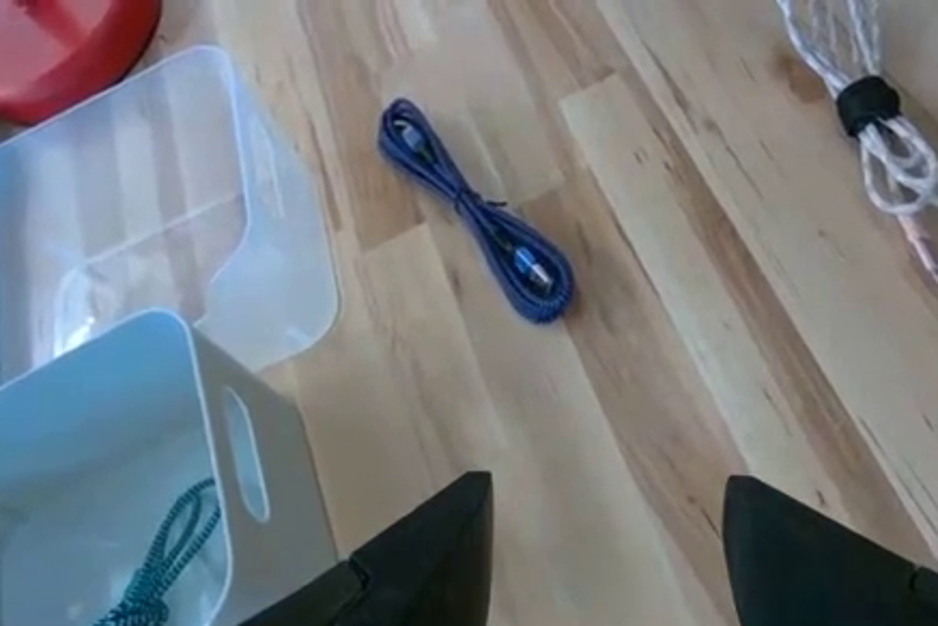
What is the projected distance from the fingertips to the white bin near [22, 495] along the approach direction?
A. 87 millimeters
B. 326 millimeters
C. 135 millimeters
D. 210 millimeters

D. 210 millimeters

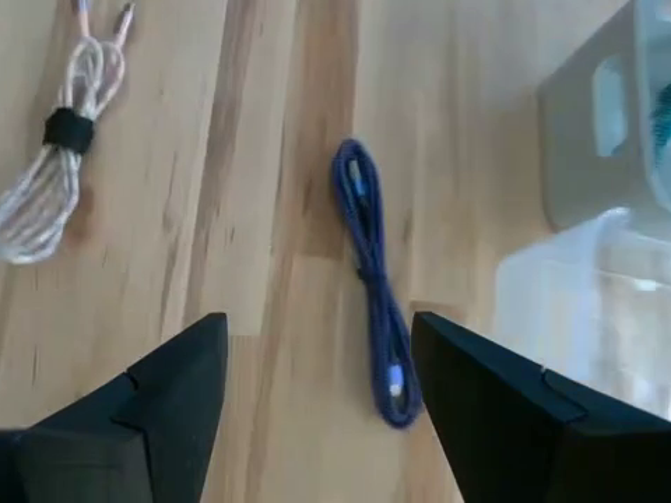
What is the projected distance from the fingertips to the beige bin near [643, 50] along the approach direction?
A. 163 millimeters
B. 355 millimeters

A. 163 millimeters

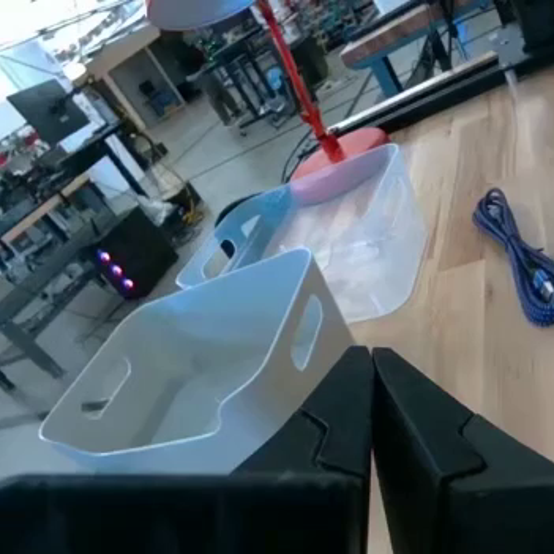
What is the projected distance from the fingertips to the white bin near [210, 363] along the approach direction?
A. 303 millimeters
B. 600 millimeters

A. 303 millimeters

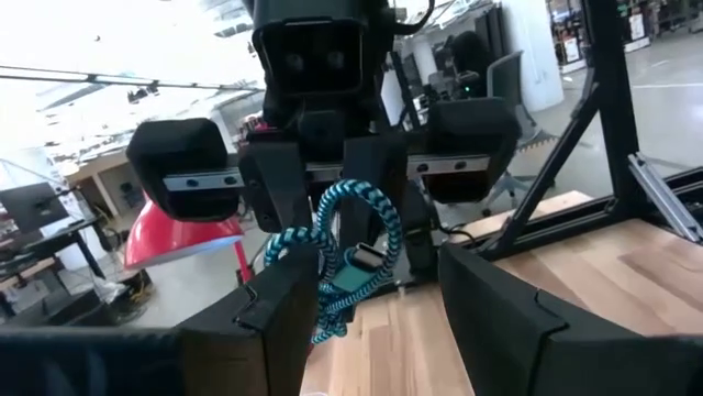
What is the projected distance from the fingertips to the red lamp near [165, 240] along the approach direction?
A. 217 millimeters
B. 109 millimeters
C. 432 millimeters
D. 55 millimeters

A. 217 millimeters

